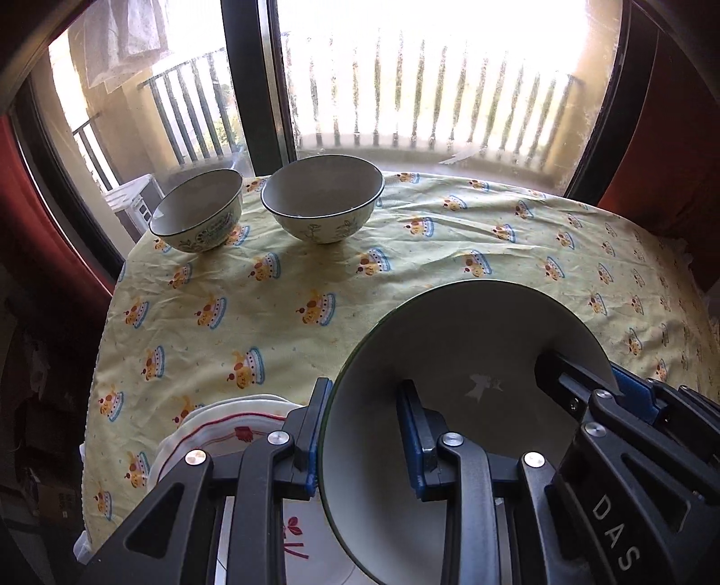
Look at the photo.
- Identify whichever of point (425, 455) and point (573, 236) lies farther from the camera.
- Point (573, 236)
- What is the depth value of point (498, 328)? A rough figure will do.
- ~112 mm
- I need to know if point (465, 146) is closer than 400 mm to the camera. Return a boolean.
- False
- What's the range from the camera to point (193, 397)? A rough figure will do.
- ~211 mm
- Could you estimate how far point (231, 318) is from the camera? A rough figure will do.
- ~256 mm
